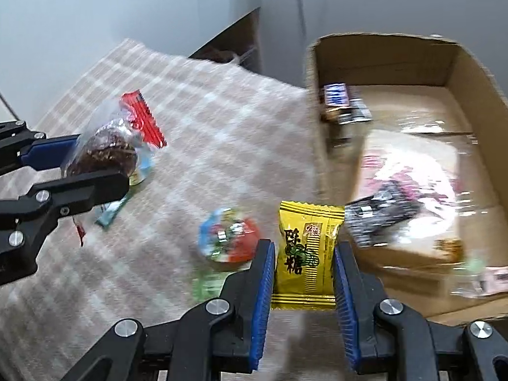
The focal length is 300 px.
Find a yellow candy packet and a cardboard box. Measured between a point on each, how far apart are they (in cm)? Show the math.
Yellow candy packet: pixel (310, 227), depth: about 12.7 cm
Cardboard box: pixel (421, 84), depth: about 30.6 cm
Gap across the image: about 17.8 cm
Depth gap = 30.6 - 12.7 = 17.9 cm
Total distance = sqrt(gap across the image^2 + depth gap^2) = sqrt(17.8^2 + 17.9^2) = 25.2 cm
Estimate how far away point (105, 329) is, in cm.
17.1
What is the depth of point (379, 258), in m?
0.17
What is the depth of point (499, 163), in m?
0.22
